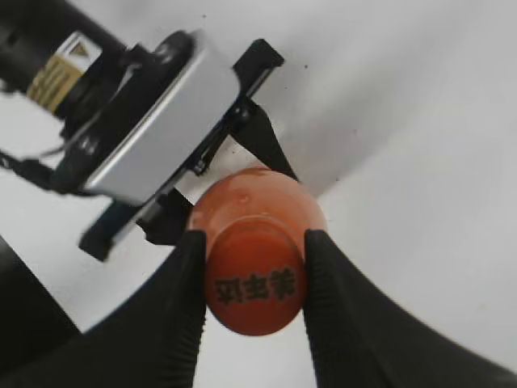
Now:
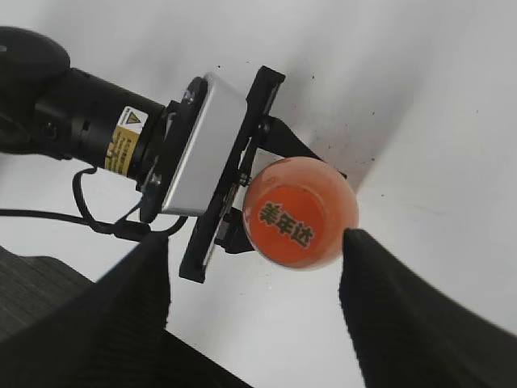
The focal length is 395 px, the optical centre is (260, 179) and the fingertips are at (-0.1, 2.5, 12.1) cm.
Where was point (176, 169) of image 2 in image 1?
[119, 144]
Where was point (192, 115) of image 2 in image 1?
[162, 80]
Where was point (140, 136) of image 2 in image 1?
[83, 75]
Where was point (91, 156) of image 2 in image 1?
[12, 74]
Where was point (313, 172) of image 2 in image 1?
[293, 202]
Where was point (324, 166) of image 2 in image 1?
[304, 196]
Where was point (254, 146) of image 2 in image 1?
[224, 132]
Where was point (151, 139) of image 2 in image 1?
[97, 82]
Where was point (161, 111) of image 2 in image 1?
[121, 52]
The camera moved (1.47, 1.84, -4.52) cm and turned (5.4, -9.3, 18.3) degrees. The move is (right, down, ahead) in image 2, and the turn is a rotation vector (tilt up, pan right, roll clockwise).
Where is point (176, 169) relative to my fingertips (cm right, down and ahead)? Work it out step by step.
In image 1: (119, 144)
Lens distortion: small
Without the rotation = (119, 144) rotated by (-5.4, 9.3, -18.3) degrees = (189, 216)
Parallax in y = 216 - 169 = 47 px
Pixels from centre = 216 - 179 = 37 px
Depth = (focal length * move down - pixels from centre * move ahead) / parallax = (395 * 1.84 - 37 * (-4.52)) / 47 = (726.8 - (-167.24)) / 47 = 894.04 / 47 = 19.0 cm
Right of the camera = (x - centre x) * depth / focal length = (176 - 260) * 19.0 / 395 = -4.0 cm
Down from the camera = (y - centre y) * depth / focal length = (169 - 179) * 19.0 / 395 = -0.5 cm
From the fingertips = (right, down, depth) - fingertips = (-4.0, -0.5, 19.0) - (-0.1, 2.5, 12.1) = (-3.9, -3.0, 6.9) cm
Between the fingers? no
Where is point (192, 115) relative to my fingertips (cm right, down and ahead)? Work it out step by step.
In image 1: (162, 80)
Lens distortion: small
Without the rotation = (162, 80) rotated by (-5.4, 9.3, -18.3) degrees = (209, 145)
Parallax in y = 145 - 115 = 30 px
Pixels from centre = 145 - 179 = -34 px
Depth = (focal length * move down - pixels from centre * move ahead) / parallax = (395 * 1.84 - (-34) * (-4.52)) / 30 = (726.8 - 153.68) / 30 = 573.12 / 30 = 19.1 cm
Right of the camera = (x - centre x) * depth / focal length = (192 - 260) * 19.1 / 395 = -3.3 cm
Down from the camera = (y - centre y) * depth / focal length = (115 - 179) * 19.1 / 395 = -3.1 cm
From the fingertips = (right, down, depth) - fingertips = (-3.3, -3.1, 19.1) - (-0.1, 2.5, 12.1) = (-3.2, -5.6, 7.0) cm
Between the fingers? no
